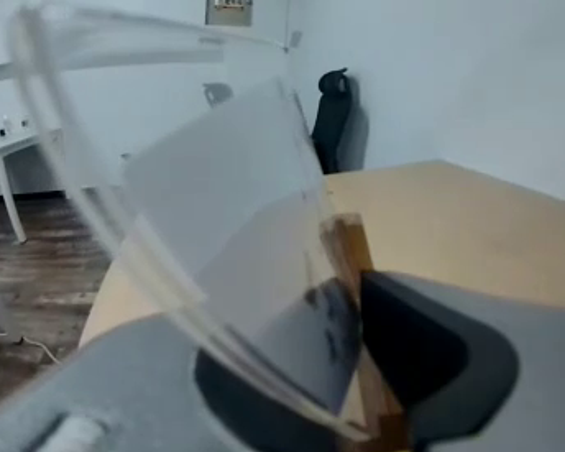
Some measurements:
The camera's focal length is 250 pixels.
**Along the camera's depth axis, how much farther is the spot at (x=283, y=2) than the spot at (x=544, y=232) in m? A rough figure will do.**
1.49 metres

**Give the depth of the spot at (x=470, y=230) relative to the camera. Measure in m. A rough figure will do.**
0.41 metres

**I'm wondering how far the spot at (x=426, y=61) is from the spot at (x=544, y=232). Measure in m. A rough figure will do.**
0.80 metres

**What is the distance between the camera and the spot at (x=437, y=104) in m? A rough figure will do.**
0.75 metres

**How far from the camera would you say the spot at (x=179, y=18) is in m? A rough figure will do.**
1.78 metres

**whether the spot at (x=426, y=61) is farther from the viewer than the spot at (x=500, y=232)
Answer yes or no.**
yes

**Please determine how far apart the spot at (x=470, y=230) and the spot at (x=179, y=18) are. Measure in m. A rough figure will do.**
2.72 metres

